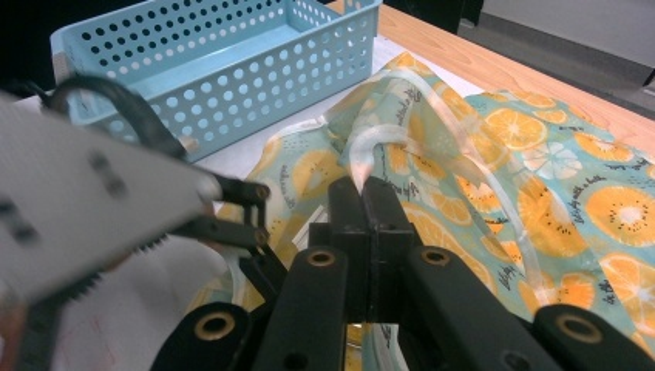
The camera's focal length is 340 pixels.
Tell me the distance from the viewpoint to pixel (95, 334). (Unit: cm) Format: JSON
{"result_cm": 22.3}
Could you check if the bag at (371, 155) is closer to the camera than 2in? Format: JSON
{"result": false}
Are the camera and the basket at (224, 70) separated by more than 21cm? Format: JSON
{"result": true}
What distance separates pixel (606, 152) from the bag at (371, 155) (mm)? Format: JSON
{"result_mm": 256}
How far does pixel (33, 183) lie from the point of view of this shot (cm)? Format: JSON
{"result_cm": 9.1}
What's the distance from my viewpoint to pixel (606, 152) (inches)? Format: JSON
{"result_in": 10.7}
